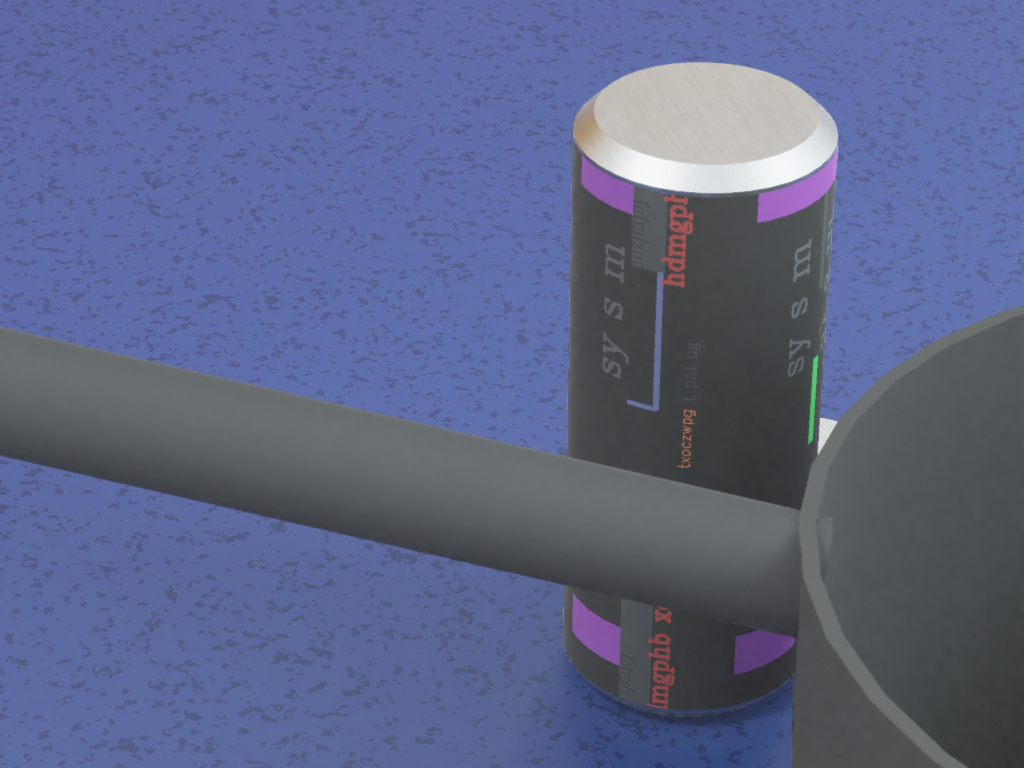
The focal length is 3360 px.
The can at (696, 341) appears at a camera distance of 66.7 cm.
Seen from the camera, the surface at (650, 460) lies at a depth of 68.4 cm.
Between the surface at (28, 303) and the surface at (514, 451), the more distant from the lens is the surface at (28, 303).
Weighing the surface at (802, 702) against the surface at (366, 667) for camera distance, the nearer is the surface at (802, 702).
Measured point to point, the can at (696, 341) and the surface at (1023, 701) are 10.4 cm apart.
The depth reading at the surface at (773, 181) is 65.2 cm.
